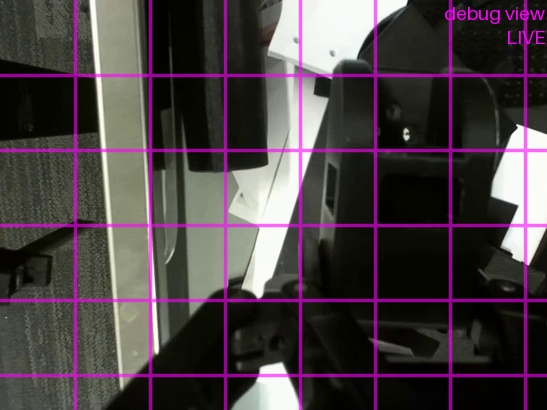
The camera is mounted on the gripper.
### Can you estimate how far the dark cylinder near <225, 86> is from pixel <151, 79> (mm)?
35 millimeters

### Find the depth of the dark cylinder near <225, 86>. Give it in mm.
189 millimeters

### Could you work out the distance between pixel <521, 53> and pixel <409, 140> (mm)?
139 millimeters

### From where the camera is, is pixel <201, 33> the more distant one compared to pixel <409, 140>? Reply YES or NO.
YES

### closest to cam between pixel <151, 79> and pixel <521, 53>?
Pixel <151, 79>

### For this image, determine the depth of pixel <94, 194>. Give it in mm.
979 millimeters

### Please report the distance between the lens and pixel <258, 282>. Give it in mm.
246 millimeters

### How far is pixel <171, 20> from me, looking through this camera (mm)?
187 millimeters

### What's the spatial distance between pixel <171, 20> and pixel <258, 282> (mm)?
144 millimeters

